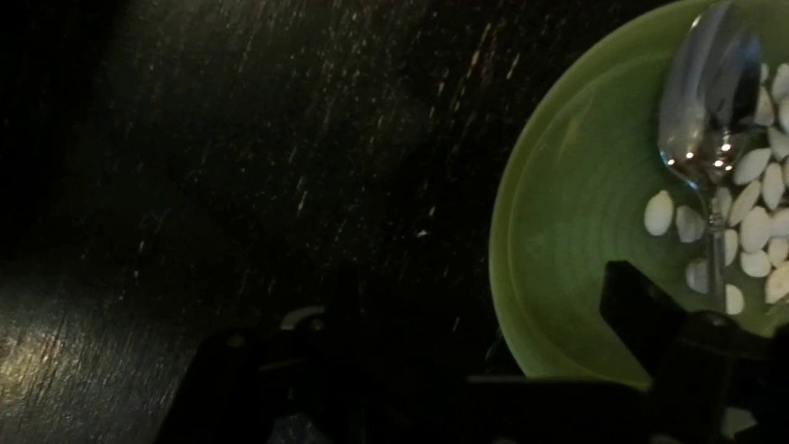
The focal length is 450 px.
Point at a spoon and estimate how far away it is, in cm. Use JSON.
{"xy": [711, 88], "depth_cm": 16.9}
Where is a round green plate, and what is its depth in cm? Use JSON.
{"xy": [584, 173], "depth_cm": 19.3}
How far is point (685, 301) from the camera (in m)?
0.209
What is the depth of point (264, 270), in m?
0.187
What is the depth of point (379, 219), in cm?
18.8
